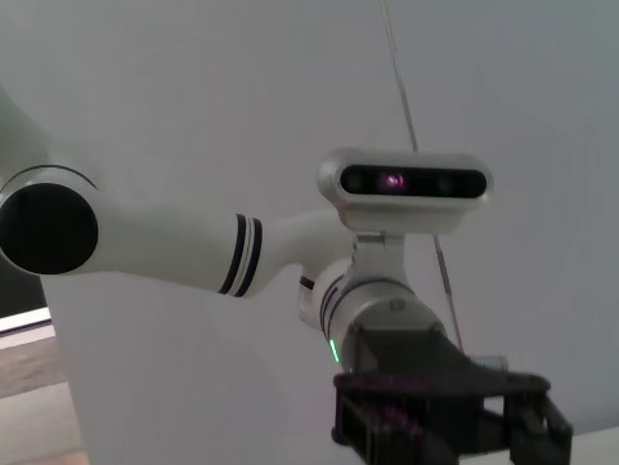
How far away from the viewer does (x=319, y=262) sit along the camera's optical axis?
0.543 meters

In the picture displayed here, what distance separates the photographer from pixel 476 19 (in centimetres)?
72.8

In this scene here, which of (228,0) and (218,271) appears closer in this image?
(218,271)

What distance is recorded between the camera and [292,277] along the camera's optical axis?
0.760 metres

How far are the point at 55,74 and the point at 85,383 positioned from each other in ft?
0.995

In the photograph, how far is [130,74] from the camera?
2.447ft

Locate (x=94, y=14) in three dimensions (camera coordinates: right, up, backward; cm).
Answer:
(-20.3, 20.6, -73.8)

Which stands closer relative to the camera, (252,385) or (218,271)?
(218,271)

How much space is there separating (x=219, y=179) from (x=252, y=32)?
144 millimetres

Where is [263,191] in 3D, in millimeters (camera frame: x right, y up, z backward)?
(-45, 40, -756)

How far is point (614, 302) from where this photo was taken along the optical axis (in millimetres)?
747

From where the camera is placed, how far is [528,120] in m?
0.737

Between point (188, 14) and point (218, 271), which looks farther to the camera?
point (188, 14)

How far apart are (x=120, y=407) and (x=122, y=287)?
0.120m

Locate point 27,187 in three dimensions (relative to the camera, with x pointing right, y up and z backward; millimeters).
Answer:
(-160, 26, -447)

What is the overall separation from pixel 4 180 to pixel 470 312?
1.493 ft

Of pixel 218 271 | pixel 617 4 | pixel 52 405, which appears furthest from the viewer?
pixel 52 405

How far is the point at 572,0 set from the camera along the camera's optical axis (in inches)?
28.51

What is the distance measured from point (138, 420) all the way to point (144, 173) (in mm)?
245

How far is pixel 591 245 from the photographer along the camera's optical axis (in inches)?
29.31

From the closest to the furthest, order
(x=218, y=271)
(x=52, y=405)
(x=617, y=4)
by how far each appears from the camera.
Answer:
(x=218, y=271)
(x=617, y=4)
(x=52, y=405)

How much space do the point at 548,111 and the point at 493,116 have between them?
5.2 centimetres

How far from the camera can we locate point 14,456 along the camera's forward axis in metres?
3.784
